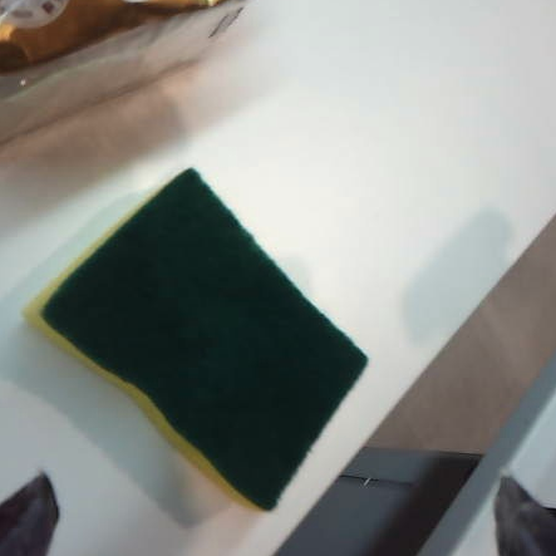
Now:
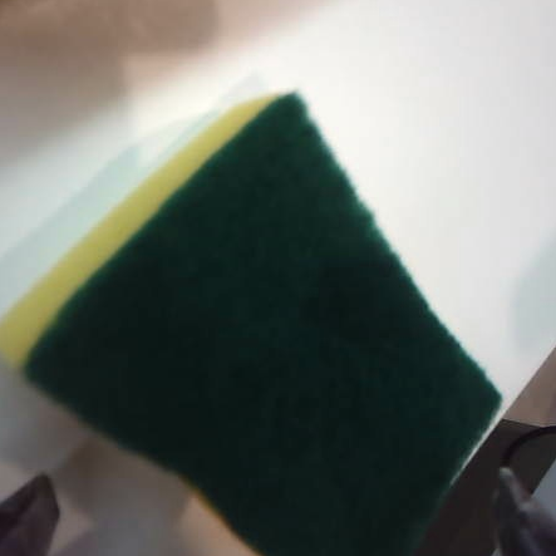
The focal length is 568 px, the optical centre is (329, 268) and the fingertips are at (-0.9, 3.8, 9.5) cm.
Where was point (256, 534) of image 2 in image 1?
[186, 428]
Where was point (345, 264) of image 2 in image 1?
[233, 263]
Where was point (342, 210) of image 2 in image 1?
[231, 233]
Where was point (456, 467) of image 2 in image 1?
[335, 403]
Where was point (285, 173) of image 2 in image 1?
[191, 212]
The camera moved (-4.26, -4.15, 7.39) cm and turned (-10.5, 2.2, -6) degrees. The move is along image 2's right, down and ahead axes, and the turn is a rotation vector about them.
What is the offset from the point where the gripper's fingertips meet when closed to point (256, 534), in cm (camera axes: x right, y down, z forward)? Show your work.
In image 1: (186, 428)
Lens distortion: small
With the camera's turn undone = (186, 428) rotated by (10.5, -2.2, 6) degrees = (157, 305)
Disparity in y = 305 − 534 = -229 px
Pixels from centre = 305 − 268 = 37 px
Depth = (focal length × move down − pixels from centre × move ahead) / disparity = (568 × (-4.15) − 37 × 7.39) / (-229) = (-2357.2 − 273.43) / (-229) = -2630.63 / (-229) = 11.5 cm
Right of the camera = (x − centre x) × depth / focal length = (256 − 329) × 11.5 / 568 = -1.5 cm
Down from the camera = (y − centre y) × depth / focal length = (534 − 268) × 11.5 / 568 = 5.4 cm
Offset = (right, down, depth) − fingertips = (-1.5, 5.4, 11.5) − (-0.9, 3.8, 9.5) = (-0.6, 1.6, 2.0) cm
Is that point where the fingertips would close? no
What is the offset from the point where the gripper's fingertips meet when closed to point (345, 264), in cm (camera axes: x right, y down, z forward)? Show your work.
In image 1: (233, 263)
Lens distortion: small
With the camera's turn undone = (233, 263) rotated by (10.5, -2.2, 6) degrees = (215, 146)
Disparity in x = 215 − 345 = -130 px
Pixels from centre = 215 − 329 = -114 px
Depth = (focal length × move right − pixels from centre × move ahead) / disparity = (568 × (-4.26) − (-114) × 7.39) / (-130) = (-2419.68 − (-842.46)) / (-130) = -1577.22 / (-130) = 12.1 cm
Right of the camera = (x − centre x) × depth / focal length = (345 − 329) × 12.1 / 568 = 0.3 cm
Down from the camera = (y − centre y) × depth / focal length = (264 − 268) × 12.1 / 568 = -0.1 cm
Offset = (right, down, depth) − fingertips = (0.3, -0.1, 12.1) − (-0.9, 3.8, 9.5) = (1.2, -3.9, 2.6) cm
Is that point where the fingertips would close? no
